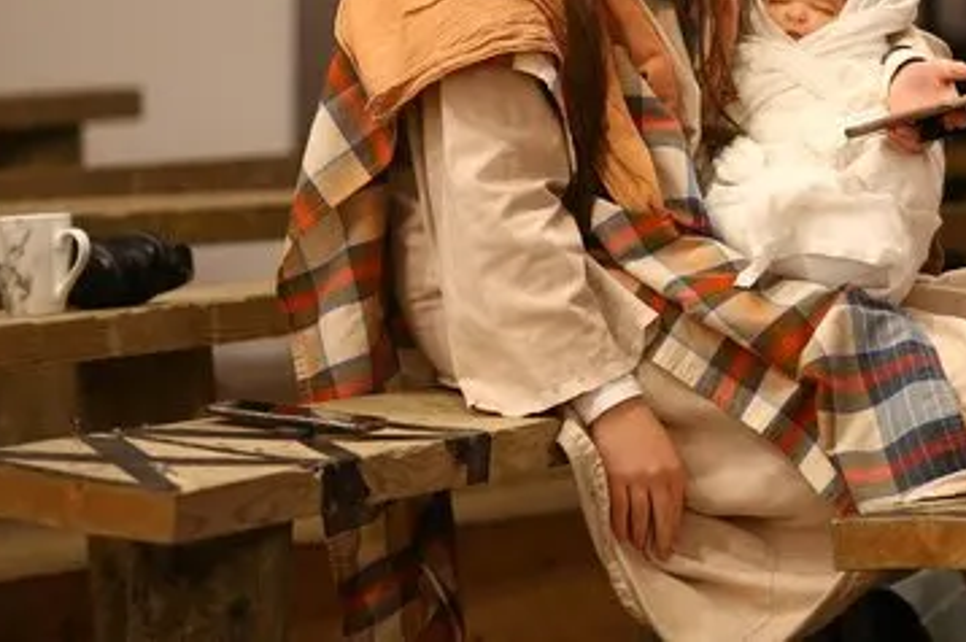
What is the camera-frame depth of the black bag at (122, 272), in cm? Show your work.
Edge pixels: (72, 280), (194, 272)
Real span parallel to the image plane: about 13.5 cm
Span in the image = sqrt((194 - 72)^2 + (280 - 272)^2) = 122 px
Focal length: about 5000 px
Depth = focal length * real span / span in the image = 5000 * 13.5 / 122 = 553.3 cm
